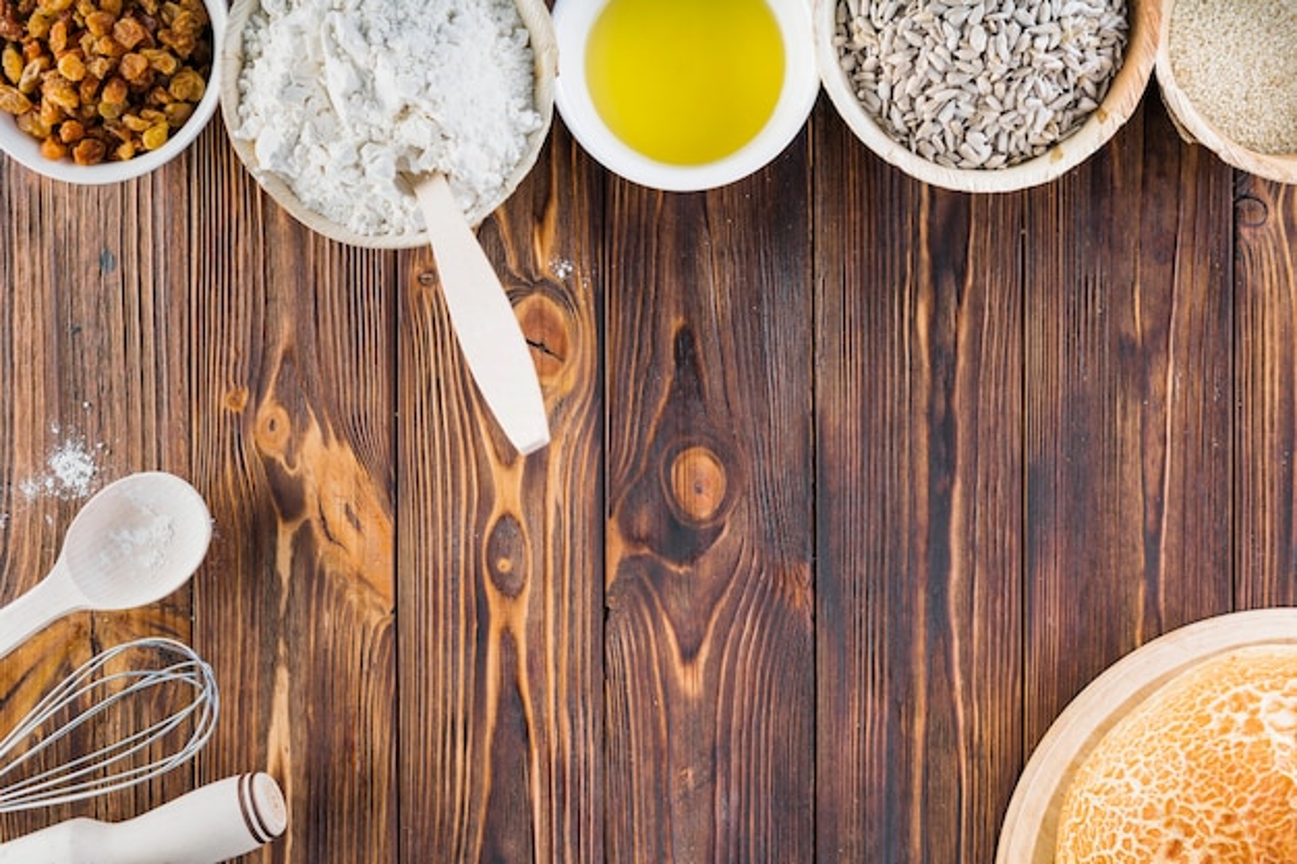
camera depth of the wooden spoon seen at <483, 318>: 0.71 m
